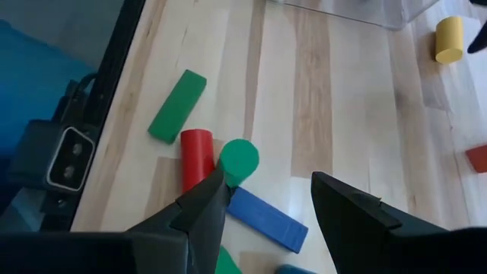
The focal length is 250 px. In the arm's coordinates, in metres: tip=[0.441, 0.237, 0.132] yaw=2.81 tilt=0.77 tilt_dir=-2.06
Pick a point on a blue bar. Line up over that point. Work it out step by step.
Blue bar: pixel (265, 219)
Where the gripper would land: (239, 210)
Offset right in the picture: about 0.023 m
Offset up in the picture: about -0.007 m
Picture right, in the arm's axes = (cos(yaw), sin(yaw)) = (cos(2.81), sin(2.81)) = (-0.946, 0.326)
Picture up, in the arm's axes = (-sin(yaw), cos(yaw)) = (-0.326, -0.946)
Move = offset right * picture right + offset up * picture up = 0.023 * (-0.946, 0.326) + (-0.007) * (-0.326, -0.946) = (-0.019, 0.014) m
Target = tip + move = (0.441, 0.237) + (-0.019, 0.014) = (0.422, 0.251) m
Length of the move = sqrt((-0.019)^2 + 0.014^2) = 0.024 m
Lined up already (within 0.02 m)? 0.024 >= 0.02, so no
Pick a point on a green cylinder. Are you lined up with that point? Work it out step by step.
Green cylinder: pixel (239, 159)
Where the gripper would land: (239, 210)
Offset right in the picture: about -0.006 m
Offset up in the picture: about 0.032 m
Picture right, in the arm's axes = (cos(yaw), sin(yaw)) = (cos(2.81), sin(2.81)) = (-0.946, 0.326)
Picture up, in the arm's axes = (-sin(yaw), cos(yaw)) = (-0.326, -0.946)
Move = offset right * picture right + offset up * picture up = -0.006 * (-0.946, 0.326) + 0.032 * (-0.326, -0.946) = (-0.005, -0.032) m
Target = tip + move = (0.441, 0.237) + (-0.005, -0.032) = (0.436, 0.205) m
Length of the move = sqrt((-0.005)^2 + (-0.032)^2) = 0.032 m
Lined up (within 0.02 m)? 0.032 >= 0.02, so no
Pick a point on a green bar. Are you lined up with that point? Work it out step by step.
Green bar: pixel (176, 106)
Where the gripper would land: (239, 210)
Offset right in the picture: about -0.062 m
Offset up in the picture: about 0.094 m
Picture right, in the arm's axes = (cos(yaw), sin(yaw)) = (cos(2.81), sin(2.81)) = (-0.946, 0.326)
Picture up, in the arm's axes = (-sin(yaw), cos(yaw)) = (-0.326, -0.946)
Move = offset right * picture right + offset up * picture up = -0.062 * (-0.946, 0.326) + 0.094 * (-0.326, -0.946) = (0.028, -0.109) m
Target = tip + move = (0.441, 0.237) + (0.028, -0.109) = (0.469, 0.128) m
Length of the move = sqrt(0.028^2 + (-0.109)^2) = 0.113 m
Lined up (within 0.02 m)? 0.113 >= 0.02, so no
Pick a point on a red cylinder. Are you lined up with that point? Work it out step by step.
Red cylinder: pixel (196, 155)
Where the gripper would land: (239, 210)
Offset right in the picture: about -0.039 m
Offset up in the picture: about 0.043 m
Picture right, in the arm's axes = (cos(yaw), sin(yaw)) = (cos(2.81), sin(2.81)) = (-0.946, 0.326)
Picture up, in the arm's axes = (-sin(yaw), cos(yaw)) = (-0.326, -0.946)
Move = offset right * picture right + offset up * picture up = -0.039 * (-0.946, 0.326) + 0.043 * (-0.326, -0.946) = (0.023, -0.053) m
Target = tip + move = (0.441, 0.237) + (0.023, -0.053) = (0.464, 0.184) m
Length of the move = sqrt(0.023^2 + (-0.053)^2) = 0.058 m
Lined up (within 0.02 m)? 0.058 >= 0.02, so no
